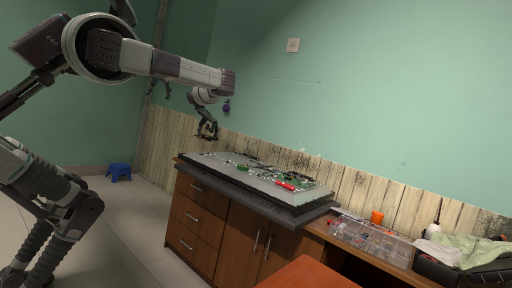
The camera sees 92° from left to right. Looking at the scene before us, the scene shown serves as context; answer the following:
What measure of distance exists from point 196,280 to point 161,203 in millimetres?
1023

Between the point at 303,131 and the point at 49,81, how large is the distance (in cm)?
117.0

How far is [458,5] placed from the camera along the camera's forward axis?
40.40 inches

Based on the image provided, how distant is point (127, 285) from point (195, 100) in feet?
3.353

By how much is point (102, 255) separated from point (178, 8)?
2.284m

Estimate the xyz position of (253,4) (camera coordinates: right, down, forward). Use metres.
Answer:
(-0.017, -0.962, 1.713)

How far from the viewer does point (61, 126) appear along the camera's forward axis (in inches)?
87.46

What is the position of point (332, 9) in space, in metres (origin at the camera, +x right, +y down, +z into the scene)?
(0.419, -0.737, 1.361)

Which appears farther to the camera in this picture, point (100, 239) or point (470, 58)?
point (100, 239)

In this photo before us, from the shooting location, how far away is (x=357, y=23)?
1.275 metres

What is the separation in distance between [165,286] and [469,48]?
177.6 cm

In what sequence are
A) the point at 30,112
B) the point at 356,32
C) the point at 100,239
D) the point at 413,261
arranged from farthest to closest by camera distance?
the point at 30,112
the point at 100,239
the point at 356,32
the point at 413,261

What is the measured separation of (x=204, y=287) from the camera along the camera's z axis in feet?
4.459

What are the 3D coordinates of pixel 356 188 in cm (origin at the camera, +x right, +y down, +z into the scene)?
(50.5, 22.3, 124.7)

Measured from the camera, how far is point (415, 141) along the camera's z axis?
3.612 feet

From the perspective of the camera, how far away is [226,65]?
6.080ft

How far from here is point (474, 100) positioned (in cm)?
98.4

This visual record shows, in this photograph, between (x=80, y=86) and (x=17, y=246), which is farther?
(x=80, y=86)

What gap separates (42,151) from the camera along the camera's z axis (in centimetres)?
216.3

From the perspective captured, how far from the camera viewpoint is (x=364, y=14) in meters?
1.256

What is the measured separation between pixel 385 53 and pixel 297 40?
506mm

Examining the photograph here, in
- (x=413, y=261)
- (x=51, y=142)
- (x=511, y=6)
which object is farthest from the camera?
(x=51, y=142)

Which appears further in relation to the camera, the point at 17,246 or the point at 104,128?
the point at 104,128
